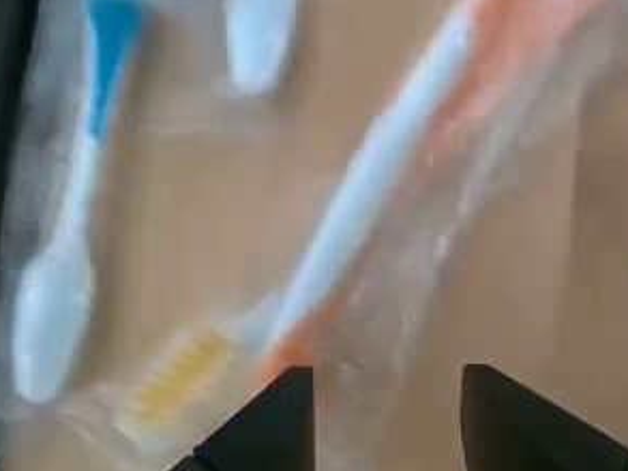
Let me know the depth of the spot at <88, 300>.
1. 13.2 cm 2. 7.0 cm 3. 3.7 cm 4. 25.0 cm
1. 13.2 cm
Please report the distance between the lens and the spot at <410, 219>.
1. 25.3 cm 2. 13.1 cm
2. 13.1 cm
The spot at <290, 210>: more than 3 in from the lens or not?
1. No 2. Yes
2. Yes
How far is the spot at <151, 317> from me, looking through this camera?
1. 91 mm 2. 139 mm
2. 139 mm
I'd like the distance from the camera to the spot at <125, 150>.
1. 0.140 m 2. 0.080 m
1. 0.140 m
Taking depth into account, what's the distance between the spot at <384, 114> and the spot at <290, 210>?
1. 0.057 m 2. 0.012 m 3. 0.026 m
3. 0.026 m
